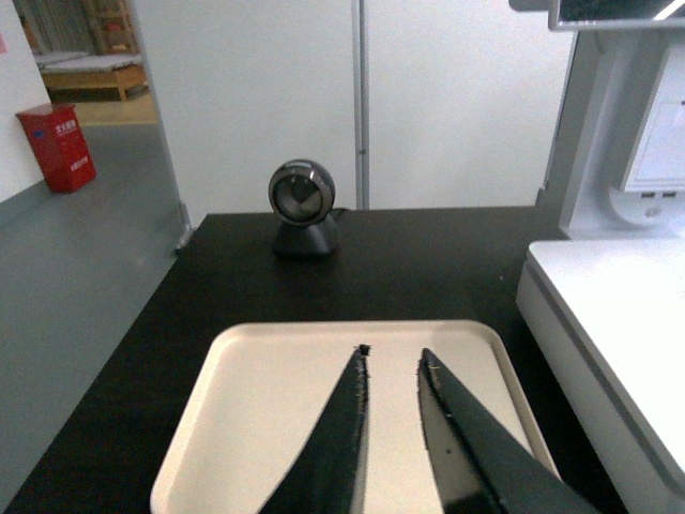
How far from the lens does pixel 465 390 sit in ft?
0.275

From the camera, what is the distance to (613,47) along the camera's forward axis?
0.440m

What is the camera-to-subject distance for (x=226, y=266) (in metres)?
0.606

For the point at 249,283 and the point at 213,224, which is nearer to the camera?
the point at 249,283

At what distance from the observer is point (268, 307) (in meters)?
0.523

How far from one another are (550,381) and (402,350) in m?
0.144

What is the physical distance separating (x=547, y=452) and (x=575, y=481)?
0.086 feet

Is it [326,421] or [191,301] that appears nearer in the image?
[326,421]

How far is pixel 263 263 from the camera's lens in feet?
1.996

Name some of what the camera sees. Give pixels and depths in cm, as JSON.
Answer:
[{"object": "beige tray", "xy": [257, 364], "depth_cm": 44.1}]

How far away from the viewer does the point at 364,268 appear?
595 millimetres

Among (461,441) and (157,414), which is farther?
(157,414)

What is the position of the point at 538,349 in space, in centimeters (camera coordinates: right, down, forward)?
(19.3, 8.7, 44.4)

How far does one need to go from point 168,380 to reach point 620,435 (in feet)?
1.284

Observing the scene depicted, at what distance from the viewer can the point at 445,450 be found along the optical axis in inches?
3.09

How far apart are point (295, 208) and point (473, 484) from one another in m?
0.547

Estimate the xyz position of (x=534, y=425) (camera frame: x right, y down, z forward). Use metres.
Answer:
(0.149, 0.132, 0.351)

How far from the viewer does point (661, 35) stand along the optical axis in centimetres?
40.2
